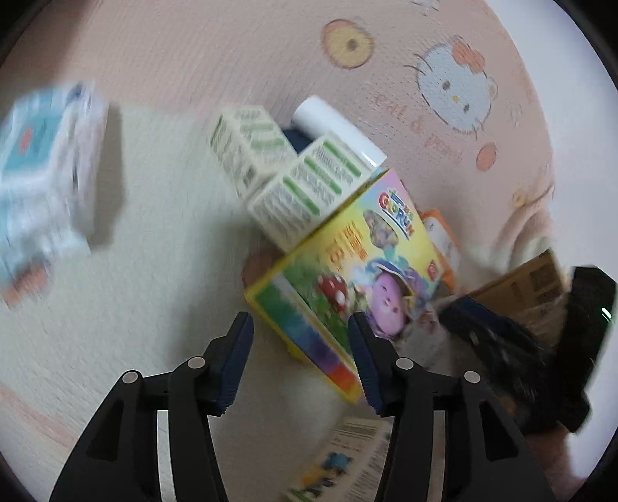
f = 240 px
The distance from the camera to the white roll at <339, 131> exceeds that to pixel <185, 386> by 13.5 cm.
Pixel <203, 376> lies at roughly 7.0 cm from the camera.
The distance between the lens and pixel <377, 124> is 28.0 cm.
